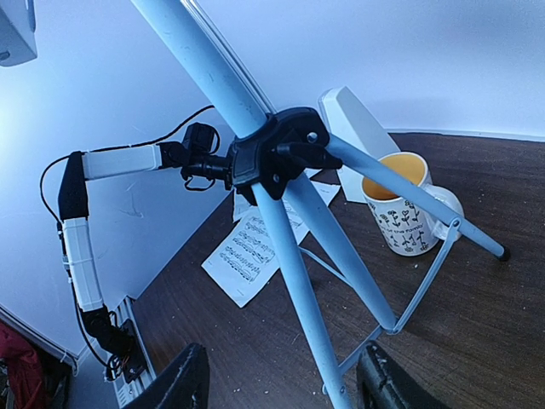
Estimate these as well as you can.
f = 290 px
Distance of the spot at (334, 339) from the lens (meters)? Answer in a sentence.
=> Seen from the camera, the spot at (334, 339) lies at a depth of 0.347 meters.
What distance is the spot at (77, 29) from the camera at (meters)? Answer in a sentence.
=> Measured from the camera, the spot at (77, 29) is 0.534 meters away.
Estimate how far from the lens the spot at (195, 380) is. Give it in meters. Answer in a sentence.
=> The estimated depth of the spot at (195, 380) from the camera is 0.078 meters.
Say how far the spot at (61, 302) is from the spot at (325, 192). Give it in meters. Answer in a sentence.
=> The spot at (325, 192) lies at a distance from the spot at (61, 302) of about 0.769 meters.
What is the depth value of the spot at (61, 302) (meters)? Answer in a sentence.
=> The distance between the lens and the spot at (61, 302) is 0.625 meters.
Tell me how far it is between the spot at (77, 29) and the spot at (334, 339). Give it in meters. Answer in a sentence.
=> The straight-line distance between the spot at (77, 29) and the spot at (334, 339) is 0.891 meters.
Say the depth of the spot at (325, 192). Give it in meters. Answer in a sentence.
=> The spot at (325, 192) appears at a camera distance of 0.581 meters.
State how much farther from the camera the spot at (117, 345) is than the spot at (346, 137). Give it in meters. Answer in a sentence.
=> The extra depth of the spot at (117, 345) over the spot at (346, 137) is 0.095 meters.
